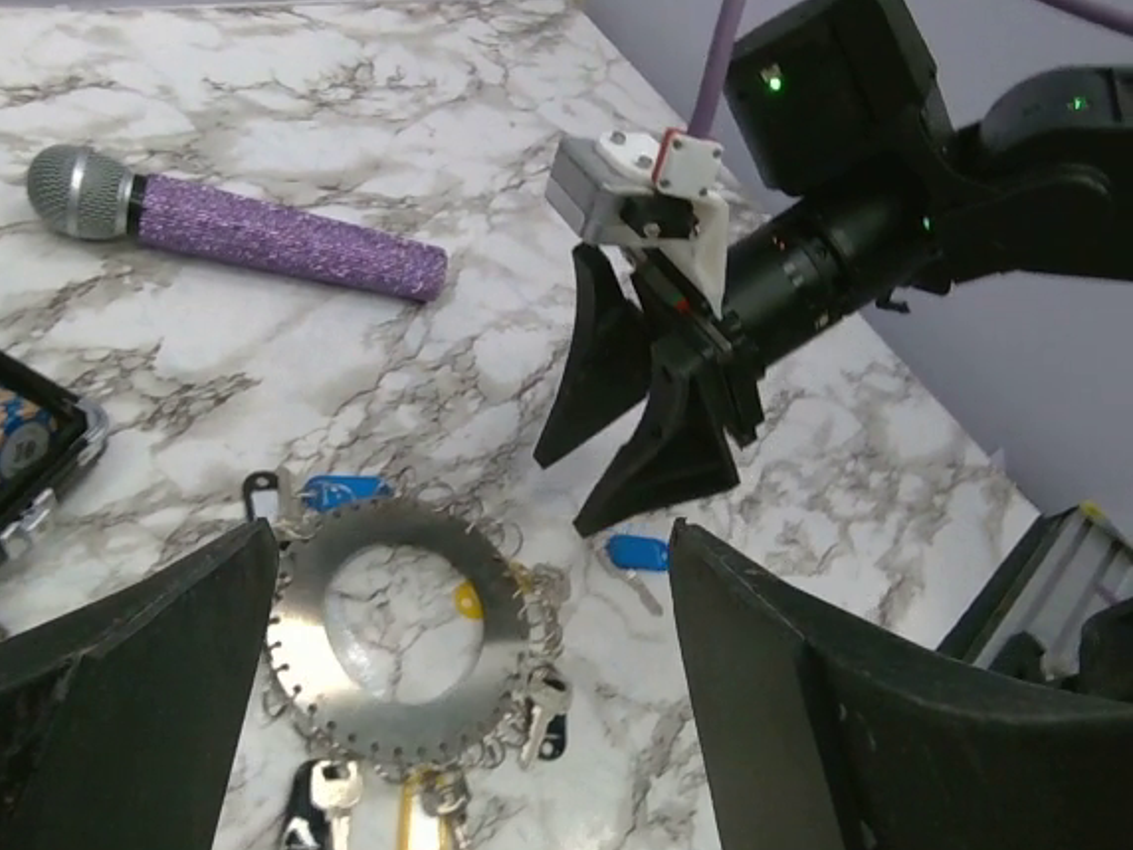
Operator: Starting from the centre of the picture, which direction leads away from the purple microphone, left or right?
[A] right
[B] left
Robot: [A] right
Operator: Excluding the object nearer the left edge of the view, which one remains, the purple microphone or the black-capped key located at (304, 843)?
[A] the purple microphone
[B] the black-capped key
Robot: [B] the black-capped key
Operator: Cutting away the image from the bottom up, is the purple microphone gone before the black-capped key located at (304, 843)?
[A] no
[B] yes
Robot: [A] no
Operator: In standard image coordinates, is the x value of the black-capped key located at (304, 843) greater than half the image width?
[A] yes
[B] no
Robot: [B] no
